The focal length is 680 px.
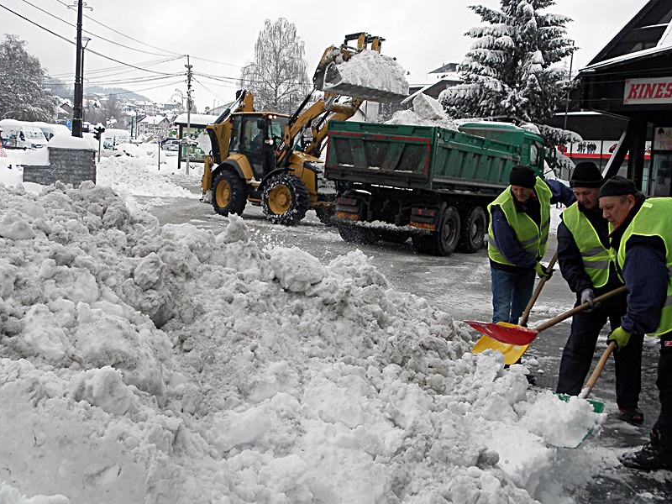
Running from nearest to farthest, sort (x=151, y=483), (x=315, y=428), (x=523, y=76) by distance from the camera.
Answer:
(x=151, y=483) < (x=315, y=428) < (x=523, y=76)

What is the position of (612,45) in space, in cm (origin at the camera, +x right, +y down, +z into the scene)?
(1181, -880, 2880)

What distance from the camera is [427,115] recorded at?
51.8 ft

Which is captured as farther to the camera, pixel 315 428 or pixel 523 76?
pixel 523 76

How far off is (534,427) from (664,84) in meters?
19.2

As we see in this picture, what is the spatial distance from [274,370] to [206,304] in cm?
69

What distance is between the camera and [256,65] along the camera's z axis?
54.8m

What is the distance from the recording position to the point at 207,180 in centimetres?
1715

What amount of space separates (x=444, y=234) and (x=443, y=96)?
623 inches

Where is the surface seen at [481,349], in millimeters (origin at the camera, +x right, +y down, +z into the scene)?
(1016, 677, 4715)

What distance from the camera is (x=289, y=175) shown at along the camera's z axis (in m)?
14.4

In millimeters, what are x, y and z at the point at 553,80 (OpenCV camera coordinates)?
(7997, -6302, 24785)

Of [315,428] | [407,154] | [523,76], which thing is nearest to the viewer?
[315,428]

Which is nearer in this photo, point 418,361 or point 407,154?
point 418,361

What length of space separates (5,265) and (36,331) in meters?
0.47

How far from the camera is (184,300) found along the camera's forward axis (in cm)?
407

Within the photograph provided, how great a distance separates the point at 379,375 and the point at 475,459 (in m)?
0.92

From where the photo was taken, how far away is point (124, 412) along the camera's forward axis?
9.36 feet

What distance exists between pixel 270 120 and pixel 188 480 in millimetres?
13202

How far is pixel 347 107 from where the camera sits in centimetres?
1482

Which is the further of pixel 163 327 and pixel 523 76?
pixel 523 76

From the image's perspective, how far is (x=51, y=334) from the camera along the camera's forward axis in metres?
3.09

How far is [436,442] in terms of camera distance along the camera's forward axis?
3328 mm
